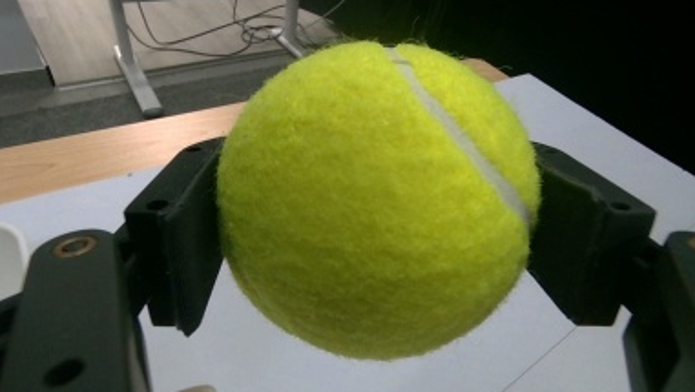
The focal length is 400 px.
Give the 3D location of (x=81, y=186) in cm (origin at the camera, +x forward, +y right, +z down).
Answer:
(31.3, -21.4, -0.7)

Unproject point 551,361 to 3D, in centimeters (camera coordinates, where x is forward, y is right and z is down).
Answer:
(28.5, 14.7, 12.0)

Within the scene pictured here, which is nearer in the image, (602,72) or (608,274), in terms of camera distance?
(608,274)

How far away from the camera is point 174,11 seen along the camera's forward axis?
6.932 feet

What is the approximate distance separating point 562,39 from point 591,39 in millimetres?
89

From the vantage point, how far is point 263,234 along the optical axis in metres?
0.062

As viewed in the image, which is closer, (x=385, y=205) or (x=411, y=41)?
(x=385, y=205)

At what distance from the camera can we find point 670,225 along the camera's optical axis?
0.430 meters

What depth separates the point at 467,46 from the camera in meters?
1.497

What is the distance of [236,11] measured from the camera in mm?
2275

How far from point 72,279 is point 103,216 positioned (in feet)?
0.905

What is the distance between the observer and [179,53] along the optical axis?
1.823 m

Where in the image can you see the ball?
(374, 199)

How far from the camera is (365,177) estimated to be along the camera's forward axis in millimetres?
52

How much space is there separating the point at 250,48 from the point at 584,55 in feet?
4.881

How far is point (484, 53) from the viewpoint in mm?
1454

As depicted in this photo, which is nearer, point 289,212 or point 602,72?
point 289,212

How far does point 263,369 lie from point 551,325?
22.1cm
